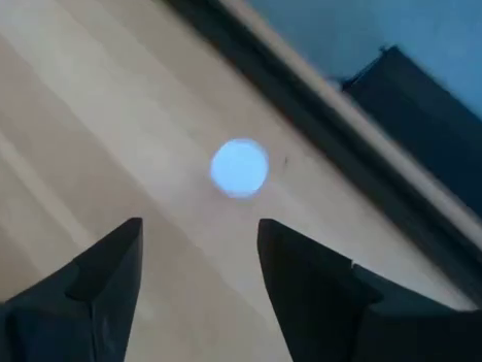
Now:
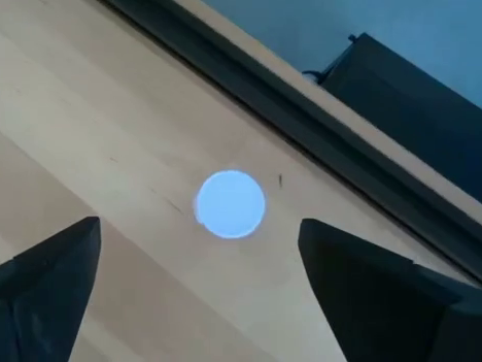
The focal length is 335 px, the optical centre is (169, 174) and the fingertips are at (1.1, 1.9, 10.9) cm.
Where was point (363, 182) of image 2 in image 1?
[355, 171]
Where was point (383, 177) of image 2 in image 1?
[373, 170]
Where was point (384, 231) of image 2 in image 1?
[367, 216]
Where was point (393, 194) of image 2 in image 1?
[379, 185]
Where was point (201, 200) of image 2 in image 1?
[214, 162]
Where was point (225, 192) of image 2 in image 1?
[235, 157]
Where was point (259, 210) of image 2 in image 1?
[261, 175]
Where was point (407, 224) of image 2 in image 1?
[387, 212]
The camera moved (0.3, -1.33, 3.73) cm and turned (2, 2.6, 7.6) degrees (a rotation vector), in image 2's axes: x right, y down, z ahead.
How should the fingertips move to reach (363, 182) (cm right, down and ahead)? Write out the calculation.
In image 1: (355, 171)
Lens distortion: small
Without the rotation = (355, 171) rotated by (-2, -2.6, -7.6) degrees = (334, 160)
Shift in x = 334 - 363 = -29 px
Pixels from centre = 334 - 169 = 165 px
Depth = (focal length * move right - pixels from centre * move ahead) / shift = (335 * 0.3 - 165 * 3.73) / (-29) = (100.5 - 615.45) / (-29) = -514.95 / (-29) = 17.8 cm
Right of the camera = (x - centre x) * depth / focal length = (363 - 169) * 17.8 / 335 = 10.3 cm
Down from the camera = (y - centre y) * depth / focal length = (182 - 174) * 17.8 / 335 = 0.4 cm
Offset = (right, down, depth) - fingertips = (10.3, 0.4, 17.8) - (1.1, 1.9, 10.9) = (9.2, -1.5, 6.9) cm
Would the fingertips close on that exact spot? no
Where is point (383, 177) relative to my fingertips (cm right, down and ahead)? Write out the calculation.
In image 1: (373, 170)
Lens distortion: small
Without the rotation = (373, 170) rotated by (-2, -2.6, -7.6) degrees = (351, 156)
Shift in x = 351 - 383 = -32 px
Pixels from centre = 351 - 169 = 182 px
Depth = (focal length * move right - pixels from centre * move ahead) / shift = (335 * 0.3 - 182 * 3.73) / (-32) = (100.5 - 678.86) / (-32) = -578.36 / (-32) = 18.1 cm
Right of the camera = (x - centre x) * depth / focal length = (383 - 169) * 18.1 / 335 = 11.6 cm
Down from the camera = (y - centre y) * depth / focal length = (177 - 174) * 18.1 / 335 = 0.2 cm
Offset = (right, down, depth) - fingertips = (11.6, 0.2, 18.1) - (1.1, 1.9, 10.9) = (10.5, -1.7, 7.2) cm
Would the fingertips close on that exact spot? no
